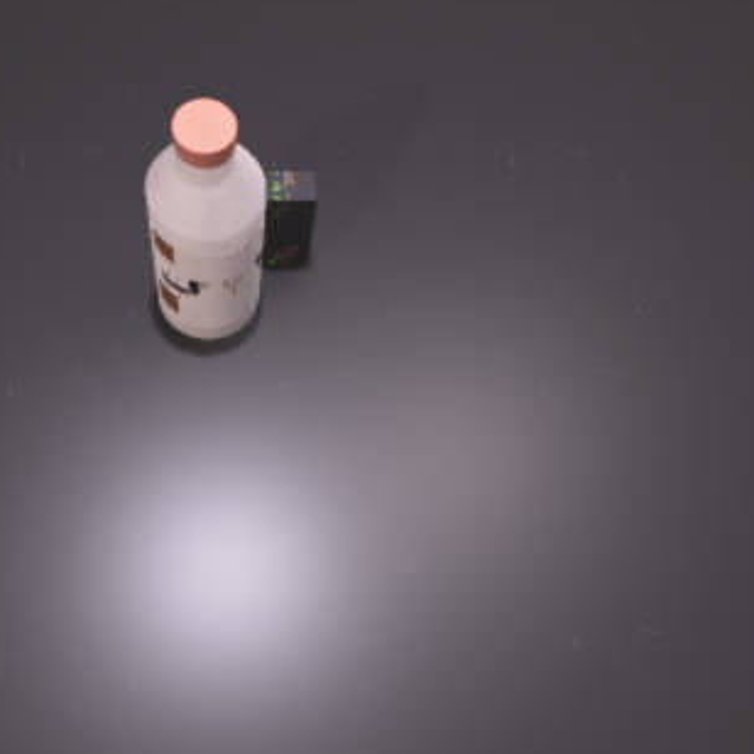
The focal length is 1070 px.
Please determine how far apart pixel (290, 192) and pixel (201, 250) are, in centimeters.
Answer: 8
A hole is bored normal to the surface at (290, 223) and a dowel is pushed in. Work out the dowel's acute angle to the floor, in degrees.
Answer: 0
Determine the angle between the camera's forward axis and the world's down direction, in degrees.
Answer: 24
